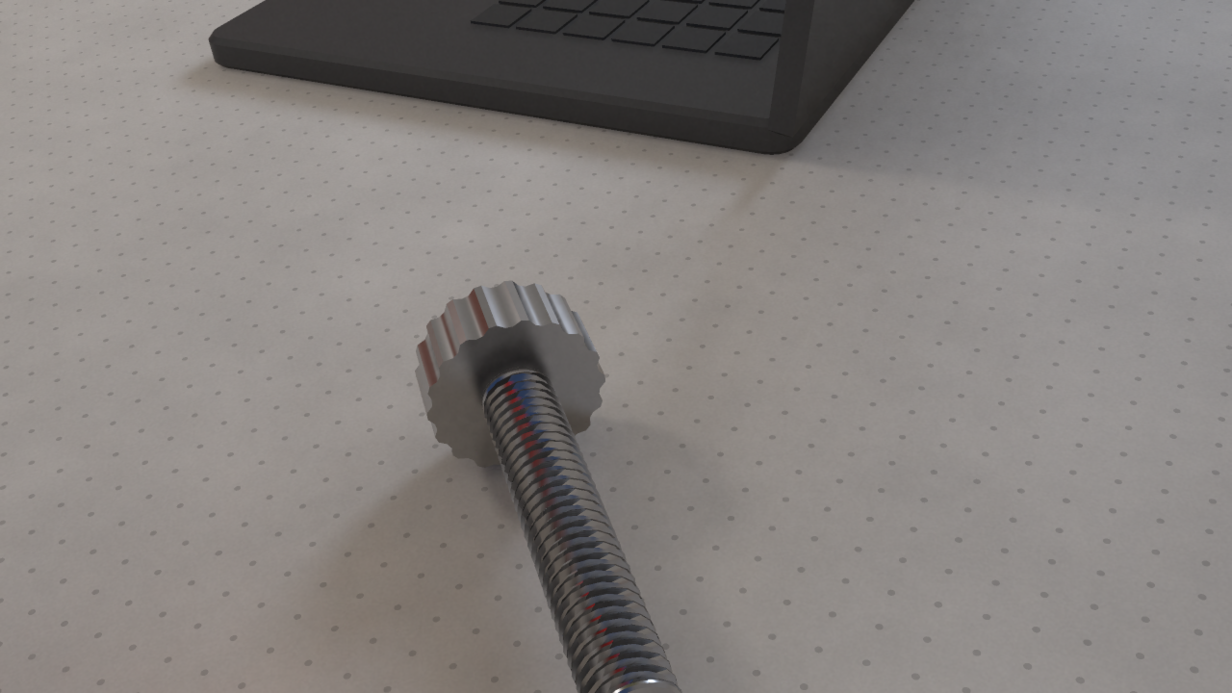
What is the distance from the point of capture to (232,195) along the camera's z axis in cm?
38.9

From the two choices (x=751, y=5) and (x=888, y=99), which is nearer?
(x=888, y=99)

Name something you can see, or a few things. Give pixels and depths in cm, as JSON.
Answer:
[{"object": "bolt", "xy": [514, 399], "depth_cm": 25.5}]

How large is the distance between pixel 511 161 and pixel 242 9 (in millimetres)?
192

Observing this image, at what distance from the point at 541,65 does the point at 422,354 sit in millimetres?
178

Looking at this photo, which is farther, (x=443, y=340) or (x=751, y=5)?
(x=751, y=5)

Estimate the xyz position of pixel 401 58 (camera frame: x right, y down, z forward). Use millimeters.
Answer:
(-73, -98, 433)

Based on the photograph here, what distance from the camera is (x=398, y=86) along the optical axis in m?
0.43

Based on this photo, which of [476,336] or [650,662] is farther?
[476,336]

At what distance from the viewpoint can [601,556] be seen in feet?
0.72

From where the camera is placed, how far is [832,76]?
0.39 meters

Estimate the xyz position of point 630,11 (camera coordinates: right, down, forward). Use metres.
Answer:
(0.005, -0.118, 0.446)

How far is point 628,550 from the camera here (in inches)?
10.02

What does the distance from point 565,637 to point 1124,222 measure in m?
0.21

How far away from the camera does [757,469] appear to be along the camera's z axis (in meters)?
0.27

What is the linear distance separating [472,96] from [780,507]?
0.21 m

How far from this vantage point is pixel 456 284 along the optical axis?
0.34 meters

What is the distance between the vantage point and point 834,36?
37.4 cm
